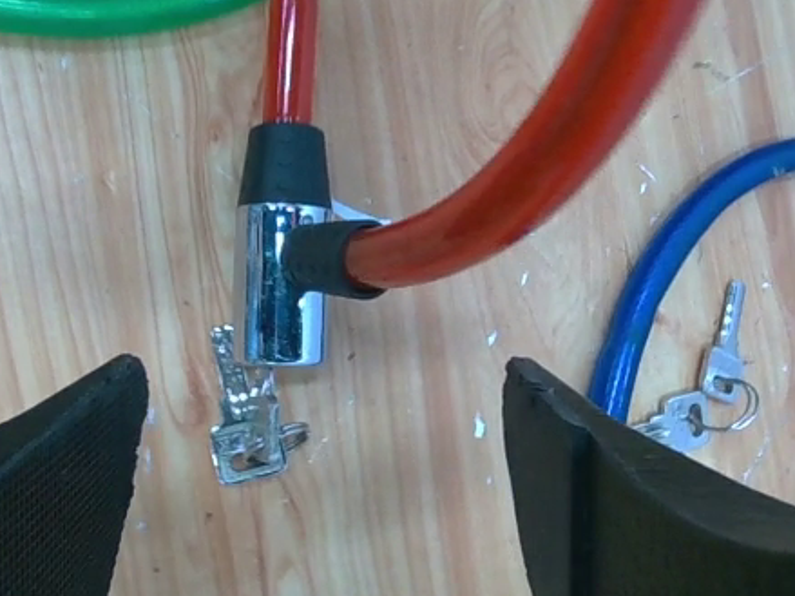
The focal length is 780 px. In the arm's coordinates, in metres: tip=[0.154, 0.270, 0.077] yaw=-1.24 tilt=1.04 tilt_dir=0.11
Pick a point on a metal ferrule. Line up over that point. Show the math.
Metal ferrule: pixel (281, 328)
Where the gripper would land: (258, 376)
Gap right in the picture: about 0.002 m
Gap up in the picture: about 0.011 m
Picture right, in the arm's axes = (cos(yaw), sin(yaw)) = (cos(-1.24), sin(-1.24)) = (0.325, -0.946)
Picture up, in the arm's axes = (-sin(yaw), cos(yaw)) = (0.946, 0.325)
Move = gap right * picture right + gap up * picture up = 0.002 * (0.325, -0.946) + 0.011 * (0.946, 0.325) = (0.011, 0.002) m
Goal = tip + move = (0.154, 0.270) + (0.011, 0.002) = (0.165, 0.272) m
Distance to move = sqrt(0.011^2 + 0.002^2) = 0.011 m
Lined up to begin with (within 0.02 m)? 0.011 < 0.02, so yes
